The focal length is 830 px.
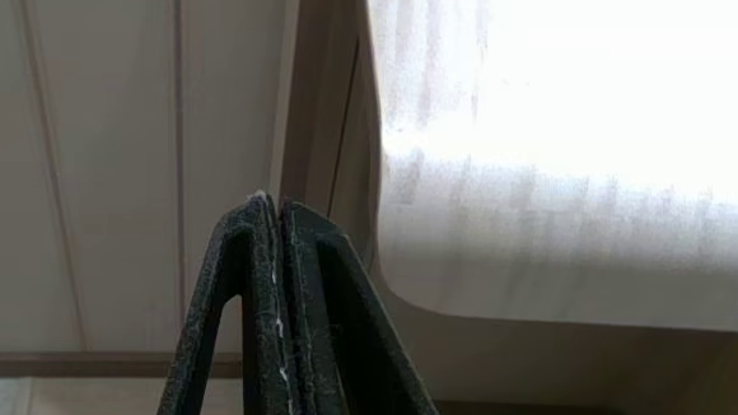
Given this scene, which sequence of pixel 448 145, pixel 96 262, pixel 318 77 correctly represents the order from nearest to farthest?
1. pixel 448 145
2. pixel 318 77
3. pixel 96 262

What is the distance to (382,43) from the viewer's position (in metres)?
0.336

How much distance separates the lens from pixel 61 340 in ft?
3.344

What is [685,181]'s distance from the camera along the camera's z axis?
0.319 m

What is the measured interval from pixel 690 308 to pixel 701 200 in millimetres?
44

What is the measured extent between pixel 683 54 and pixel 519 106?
78 mm

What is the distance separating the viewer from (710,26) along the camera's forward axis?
373mm

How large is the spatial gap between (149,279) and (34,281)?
0.136 metres

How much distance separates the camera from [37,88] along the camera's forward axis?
70.0cm

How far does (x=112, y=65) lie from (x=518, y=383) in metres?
0.665

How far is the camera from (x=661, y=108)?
1.107ft

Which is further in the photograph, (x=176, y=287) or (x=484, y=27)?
(x=176, y=287)

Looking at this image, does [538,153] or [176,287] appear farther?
[176,287]

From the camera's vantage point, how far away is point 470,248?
30.7 cm

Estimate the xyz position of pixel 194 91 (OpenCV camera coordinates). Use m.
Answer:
(-0.156, -0.104, 0.729)

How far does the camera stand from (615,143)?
322 millimetres

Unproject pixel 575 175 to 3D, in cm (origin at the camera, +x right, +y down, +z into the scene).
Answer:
(7.0, -1.1, 31.2)

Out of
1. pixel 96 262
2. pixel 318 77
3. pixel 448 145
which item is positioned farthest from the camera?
pixel 96 262

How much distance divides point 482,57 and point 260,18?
381 mm

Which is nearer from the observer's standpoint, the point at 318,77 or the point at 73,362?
the point at 318,77

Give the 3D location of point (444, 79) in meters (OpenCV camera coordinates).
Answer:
(0.027, -0.048, 0.329)

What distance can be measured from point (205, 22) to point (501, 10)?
0.375 m

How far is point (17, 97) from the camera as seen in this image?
27.72 inches
